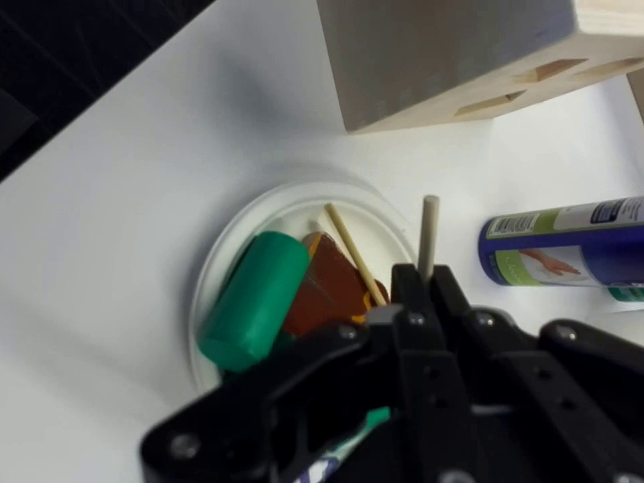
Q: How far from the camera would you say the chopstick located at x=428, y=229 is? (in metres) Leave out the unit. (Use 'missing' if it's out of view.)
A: 0.173
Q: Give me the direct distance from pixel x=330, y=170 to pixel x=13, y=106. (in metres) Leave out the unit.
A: 0.816
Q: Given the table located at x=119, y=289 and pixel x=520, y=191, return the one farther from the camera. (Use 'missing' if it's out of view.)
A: pixel x=520, y=191
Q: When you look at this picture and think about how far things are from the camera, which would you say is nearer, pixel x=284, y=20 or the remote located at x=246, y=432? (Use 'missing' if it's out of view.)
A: missing
